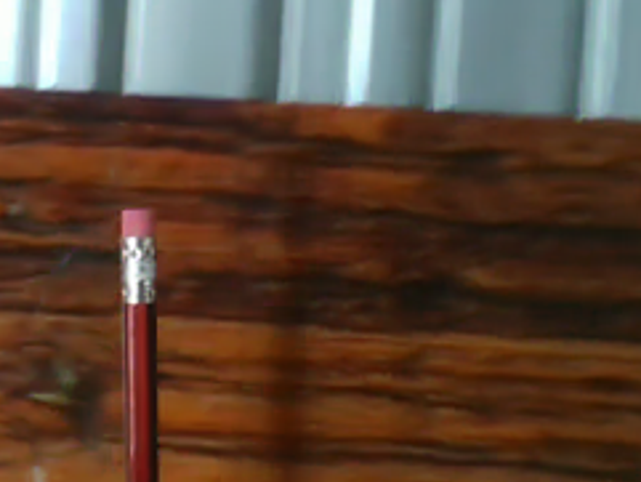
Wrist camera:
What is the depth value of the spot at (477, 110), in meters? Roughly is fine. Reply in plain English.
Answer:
Relative to the camera, the spot at (477, 110) sits at a depth of 0.31 meters.
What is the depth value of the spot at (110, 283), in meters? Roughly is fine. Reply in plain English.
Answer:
Relative to the camera, the spot at (110, 283) sits at a depth of 0.30 meters.
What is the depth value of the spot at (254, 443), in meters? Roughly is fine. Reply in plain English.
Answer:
Relative to the camera, the spot at (254, 443) sits at a depth of 0.31 meters.
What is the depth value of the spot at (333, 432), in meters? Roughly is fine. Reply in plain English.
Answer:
Relative to the camera, the spot at (333, 432) sits at a depth of 0.31 meters.
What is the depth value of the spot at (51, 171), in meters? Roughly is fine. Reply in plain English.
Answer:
Relative to the camera, the spot at (51, 171) sits at a depth of 0.29 meters.
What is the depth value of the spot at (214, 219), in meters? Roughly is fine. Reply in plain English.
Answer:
Relative to the camera, the spot at (214, 219) sits at a depth of 0.30 meters.
